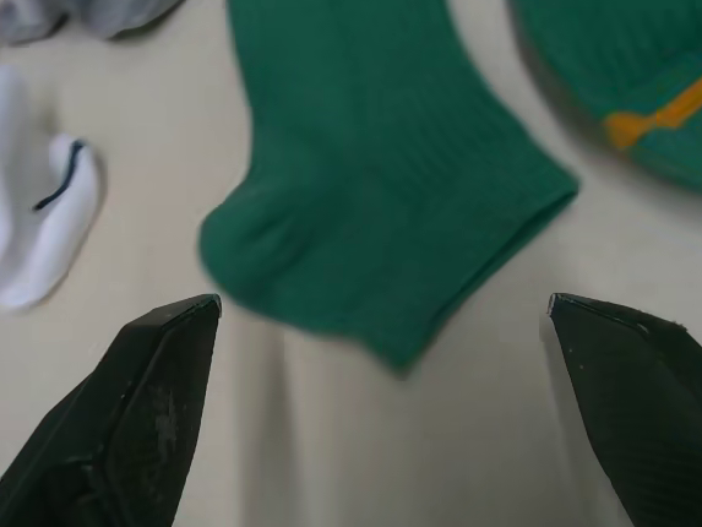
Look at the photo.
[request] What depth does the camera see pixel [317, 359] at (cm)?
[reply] 13.5 cm.
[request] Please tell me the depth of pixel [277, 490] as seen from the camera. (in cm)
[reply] 12.9 cm.
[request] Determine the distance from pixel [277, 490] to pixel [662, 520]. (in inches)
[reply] 3.6 in.
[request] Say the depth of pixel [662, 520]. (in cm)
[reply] 6.6 cm.
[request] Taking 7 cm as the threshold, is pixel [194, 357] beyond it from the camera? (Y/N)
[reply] Y.
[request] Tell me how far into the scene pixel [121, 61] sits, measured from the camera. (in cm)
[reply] 23.3 cm.
